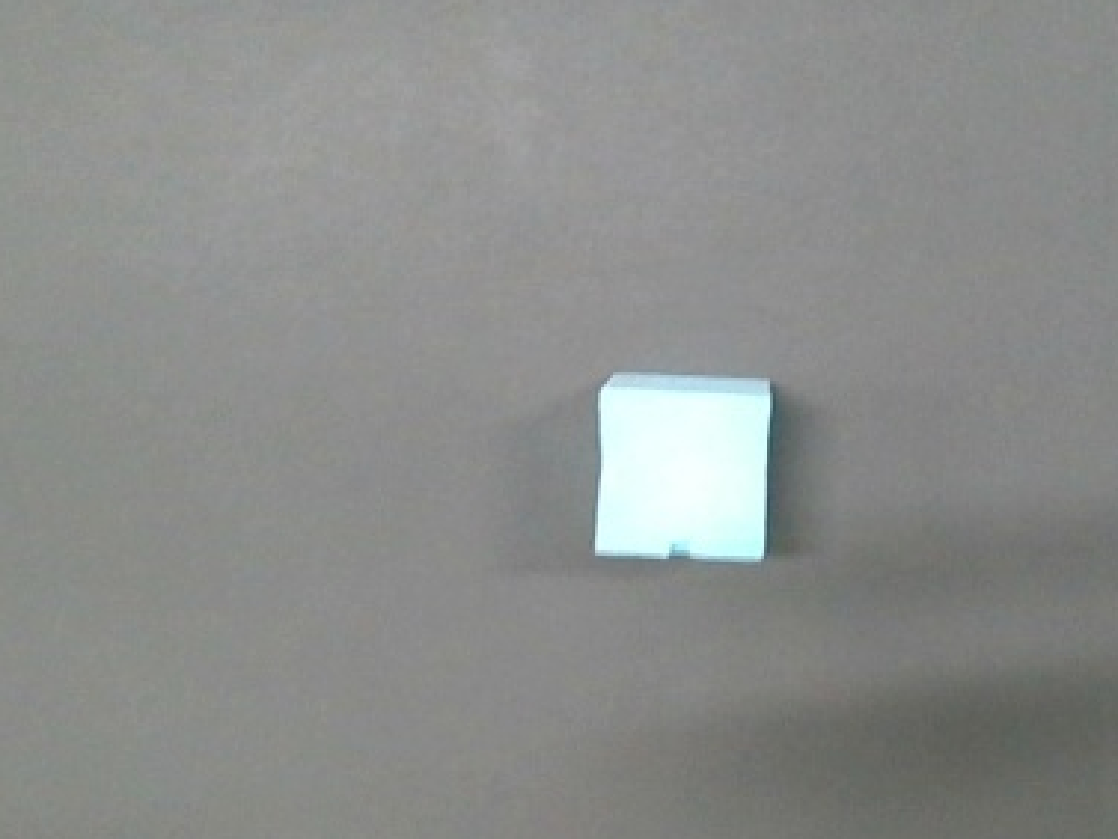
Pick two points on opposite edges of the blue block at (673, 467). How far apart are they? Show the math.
Physical span: about 5.9 cm
Opposite edges: (600, 465), (769, 470)
Span in the image = sqrt((769 - 600)^2 + (470 - 465)^2) = 169 px
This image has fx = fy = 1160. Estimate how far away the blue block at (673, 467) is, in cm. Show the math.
Depth = focal length * physical span / span in the image = 1160 * 5.9 / 169 = 40.5 cm
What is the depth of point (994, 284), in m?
0.444
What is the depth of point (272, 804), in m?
0.496
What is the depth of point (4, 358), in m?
0.455
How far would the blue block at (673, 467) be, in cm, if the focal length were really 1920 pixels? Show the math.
Depth = focal length * physical span / span in the image = 1920 * 5.9 / 169 = 67.0 cm
